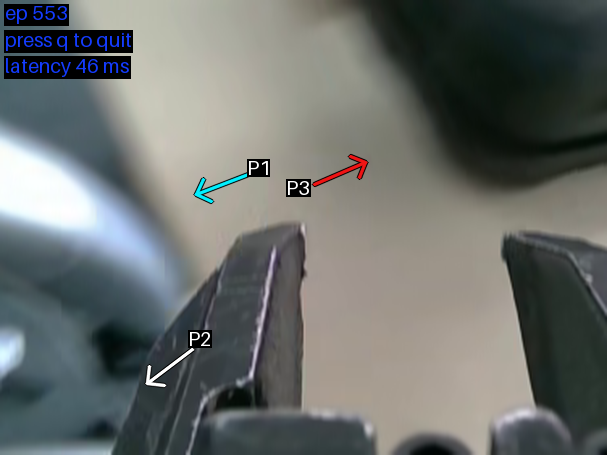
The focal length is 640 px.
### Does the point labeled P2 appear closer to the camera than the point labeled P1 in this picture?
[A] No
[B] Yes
[B] Yes

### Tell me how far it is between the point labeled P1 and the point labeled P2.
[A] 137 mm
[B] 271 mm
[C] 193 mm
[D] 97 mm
[A] 137 mm

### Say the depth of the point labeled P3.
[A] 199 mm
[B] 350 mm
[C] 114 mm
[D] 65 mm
[A] 199 mm

